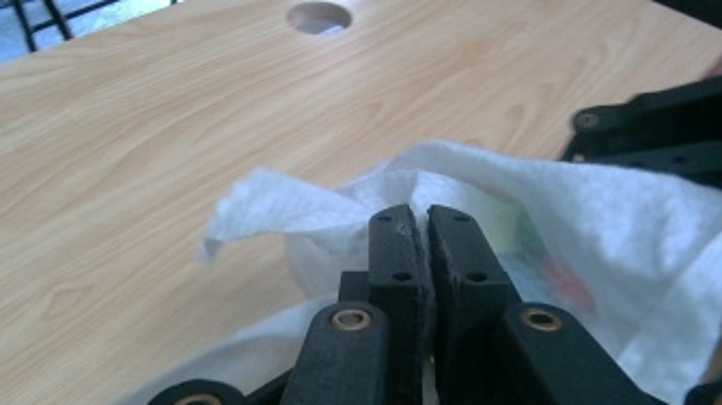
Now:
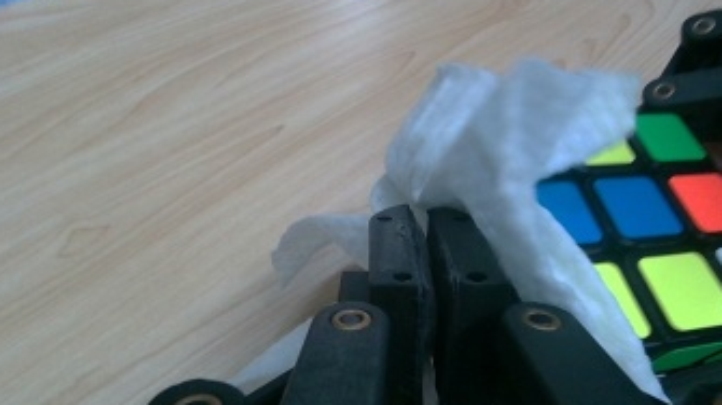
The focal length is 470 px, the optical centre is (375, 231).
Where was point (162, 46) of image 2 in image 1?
[141, 104]
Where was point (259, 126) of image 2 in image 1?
[235, 181]
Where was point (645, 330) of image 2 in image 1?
moved
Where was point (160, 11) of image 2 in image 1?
[139, 69]
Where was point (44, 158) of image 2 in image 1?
[28, 220]
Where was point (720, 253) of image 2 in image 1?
moved
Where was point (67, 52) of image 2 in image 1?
[50, 113]
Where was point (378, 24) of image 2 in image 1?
[347, 76]
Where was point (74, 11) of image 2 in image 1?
[56, 72]
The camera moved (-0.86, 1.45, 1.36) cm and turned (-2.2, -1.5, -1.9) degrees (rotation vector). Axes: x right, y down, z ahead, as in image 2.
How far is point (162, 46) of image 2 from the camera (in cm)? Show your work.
In image 1: (141, 104)
Lens distortion: small
Corrected for the turn = (141, 104) rotated by (2.2, 1.5, 1.9) degrees = (158, 79)
Shift in y = 79 − 46 = 33 px
Pixels from centre = 79 − 231 = -152 px
Depth = (focal length × move down − pixels from centre × move ahead) / shift = (470 × 1.45 − (-152) × 1.36) / 33 = (681.5 − (-206.72)) / 33 = 888.22 / 33 = 26.9 cm
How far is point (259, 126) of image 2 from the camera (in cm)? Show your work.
In image 1: (235, 181)
Lens distortion: small
Corrected for the turn = (235, 181) rotated by (2.2, 1.5, 1.9) degrees = (250, 159)
Shift in y = 159 − 126 = 33 px
Pixels from centre = 159 − 231 = -72 px
Depth = (focal length × move down − pixels from centre × move ahead) / shift = (470 × 1.45 − (-72) × 1.36) / 33 = (681.5 − (-97.92)) / 33 = 779.42 / 33 = 23.6 cm
